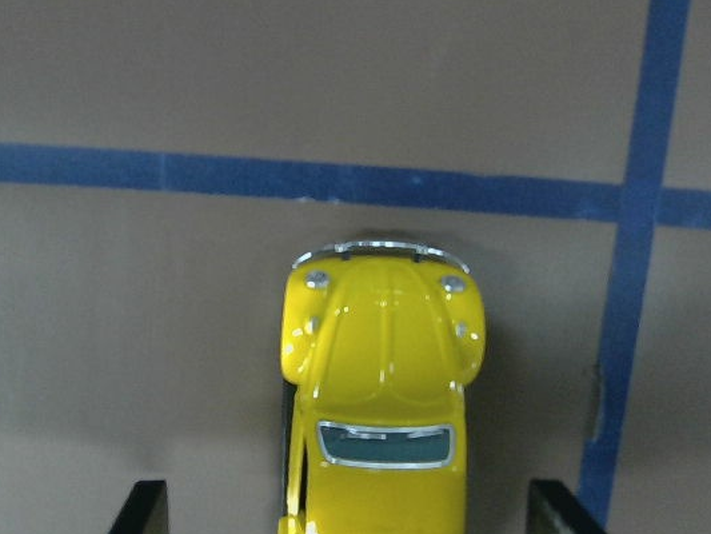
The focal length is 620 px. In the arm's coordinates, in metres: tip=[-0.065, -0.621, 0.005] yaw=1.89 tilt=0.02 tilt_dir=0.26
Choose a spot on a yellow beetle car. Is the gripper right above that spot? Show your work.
Yellow beetle car: at (379, 421)
Spot straight below the gripper: (343, 498)
Offset right in the picture ≈ 0.007 m
Offset up in the picture ≈ 0.029 m
Picture right, in the arm's axes = (cos(yaw), sin(yaw)) = (cos(1.89), sin(1.89)) = (-0.314, 0.949)
Picture up, in the arm's axes = (-sin(yaw), cos(yaw)) = (-0.949, -0.314)
Move = offset right × picture right + offset up × picture up = 0.007 × (-0.314, 0.949) + 0.029 × (-0.949, -0.314) = (-0.030, -0.002) m
New position = tip + move = (-0.065, -0.621) + (-0.030, -0.002) = (-0.095, -0.623) m
Distance to move = √((-0.030)² + (-0.002)²) = 0.030 m
Lined up (within 0.02 m)? 0.030 ≥ 0.02, so no
